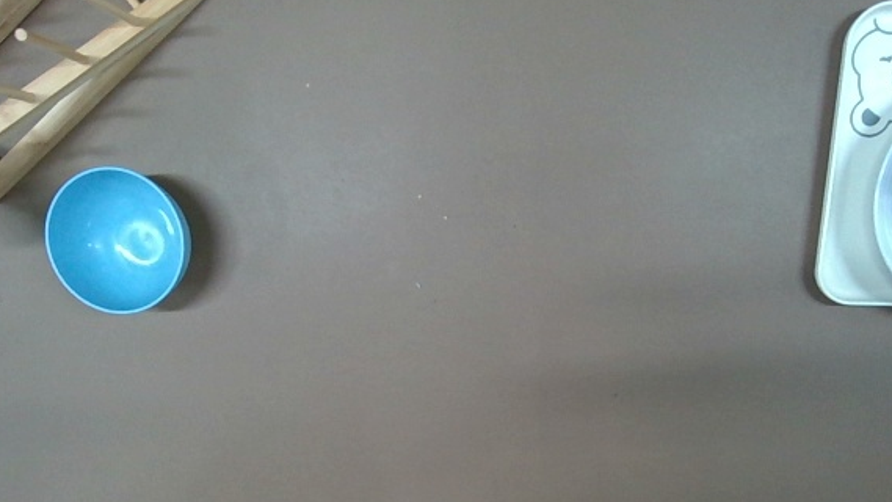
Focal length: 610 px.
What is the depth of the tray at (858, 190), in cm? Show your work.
Physical span ≈ 26.8 cm
Opposite edges: (867, 304), (887, 4)
Span in the image = √((887 - 867)² + (304 - 4)²) = 301 px
Depth = focal length · physical span / span in the image = 610 · 26.8 / 301 = 54.3 cm
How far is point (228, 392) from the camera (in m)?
0.635
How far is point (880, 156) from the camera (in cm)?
56.0
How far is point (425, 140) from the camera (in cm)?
58.0
